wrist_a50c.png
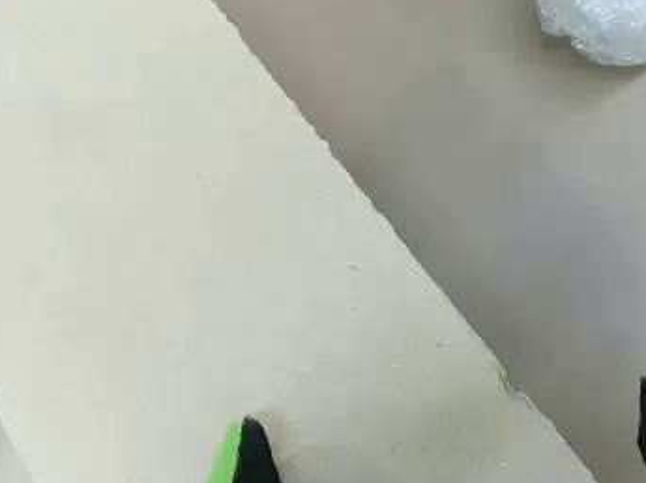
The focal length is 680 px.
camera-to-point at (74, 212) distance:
7in
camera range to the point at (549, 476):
5in
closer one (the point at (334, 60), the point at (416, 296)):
The point at (416, 296)
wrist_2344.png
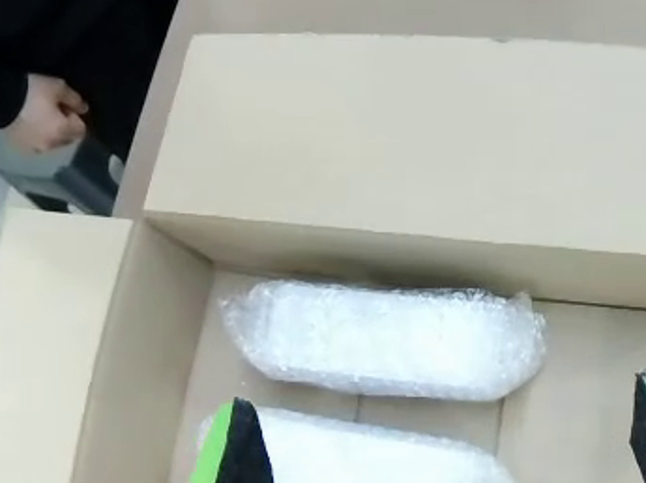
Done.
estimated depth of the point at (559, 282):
15in
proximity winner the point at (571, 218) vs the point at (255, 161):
The point at (571, 218)
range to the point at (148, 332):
17in
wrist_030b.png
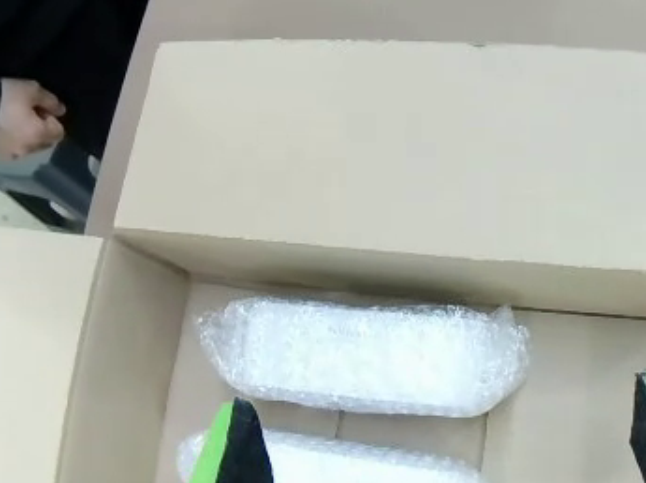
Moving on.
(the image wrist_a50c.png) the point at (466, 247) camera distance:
10in
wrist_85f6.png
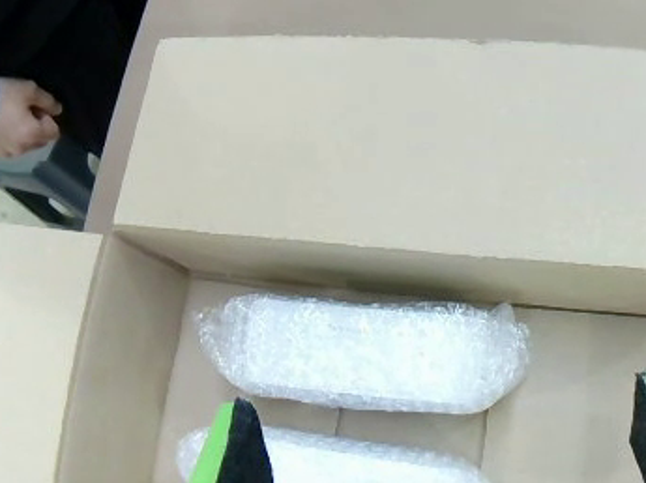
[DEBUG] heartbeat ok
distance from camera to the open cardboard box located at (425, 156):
13in
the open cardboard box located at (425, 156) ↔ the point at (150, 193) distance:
6in
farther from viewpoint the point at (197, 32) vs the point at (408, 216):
The point at (197, 32)
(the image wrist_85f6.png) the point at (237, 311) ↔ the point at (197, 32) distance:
11in
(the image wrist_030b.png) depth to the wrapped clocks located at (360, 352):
14in
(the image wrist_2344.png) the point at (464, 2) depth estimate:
20in
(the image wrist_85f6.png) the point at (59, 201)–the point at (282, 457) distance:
45in
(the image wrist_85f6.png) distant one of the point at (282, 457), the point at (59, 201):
The point at (59, 201)
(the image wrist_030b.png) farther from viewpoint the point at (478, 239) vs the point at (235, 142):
The point at (235, 142)
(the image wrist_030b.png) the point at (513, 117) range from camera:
13in
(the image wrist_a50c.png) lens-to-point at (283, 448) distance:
6in
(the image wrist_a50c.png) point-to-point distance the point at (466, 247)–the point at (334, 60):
4in
